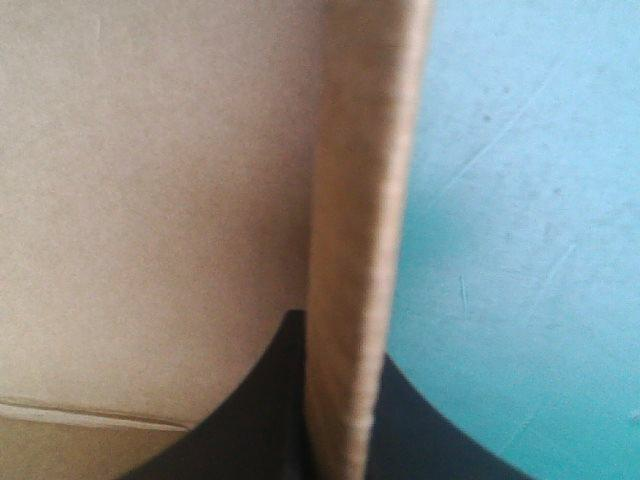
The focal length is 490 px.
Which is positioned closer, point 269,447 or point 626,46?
point 269,447

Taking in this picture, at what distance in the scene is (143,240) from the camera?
162mm

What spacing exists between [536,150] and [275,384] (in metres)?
0.109

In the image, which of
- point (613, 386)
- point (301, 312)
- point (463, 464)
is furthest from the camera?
point (613, 386)

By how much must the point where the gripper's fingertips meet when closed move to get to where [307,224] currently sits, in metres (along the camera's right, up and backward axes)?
(-0.005, 0.030, -0.039)

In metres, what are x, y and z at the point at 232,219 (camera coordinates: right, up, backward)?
(-0.028, -0.001, -0.160)

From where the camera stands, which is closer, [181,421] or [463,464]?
[463,464]

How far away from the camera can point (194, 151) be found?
0.154 meters

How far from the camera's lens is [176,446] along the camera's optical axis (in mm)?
67

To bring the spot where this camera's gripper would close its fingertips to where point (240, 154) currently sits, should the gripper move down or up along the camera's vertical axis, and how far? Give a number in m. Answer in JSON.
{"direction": "up", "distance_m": 0.052}

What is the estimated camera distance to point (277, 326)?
0.170 metres

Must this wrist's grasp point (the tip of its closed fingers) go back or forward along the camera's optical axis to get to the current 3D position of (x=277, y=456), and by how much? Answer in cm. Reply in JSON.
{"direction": "back", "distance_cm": 5.9}

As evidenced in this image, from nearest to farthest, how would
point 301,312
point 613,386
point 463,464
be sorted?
point 463,464 → point 301,312 → point 613,386

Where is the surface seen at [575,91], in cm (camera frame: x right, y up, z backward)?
(7.5, 3.6, -14.5)

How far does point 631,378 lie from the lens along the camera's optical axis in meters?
0.167

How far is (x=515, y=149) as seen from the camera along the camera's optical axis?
15.0cm

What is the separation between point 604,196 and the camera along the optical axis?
15.2cm

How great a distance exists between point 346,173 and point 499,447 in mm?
113

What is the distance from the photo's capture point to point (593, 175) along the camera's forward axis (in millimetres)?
151

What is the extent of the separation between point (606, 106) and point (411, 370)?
0.339ft

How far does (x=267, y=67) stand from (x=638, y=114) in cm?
11.0

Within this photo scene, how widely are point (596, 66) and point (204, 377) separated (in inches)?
6.32

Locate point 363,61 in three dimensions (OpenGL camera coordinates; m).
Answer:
(0.012, 0.043, -0.137)

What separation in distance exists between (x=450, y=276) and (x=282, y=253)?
2.19 inches

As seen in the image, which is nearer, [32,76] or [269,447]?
[269,447]

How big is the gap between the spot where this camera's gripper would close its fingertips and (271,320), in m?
0.051

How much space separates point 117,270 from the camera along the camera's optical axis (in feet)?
0.542
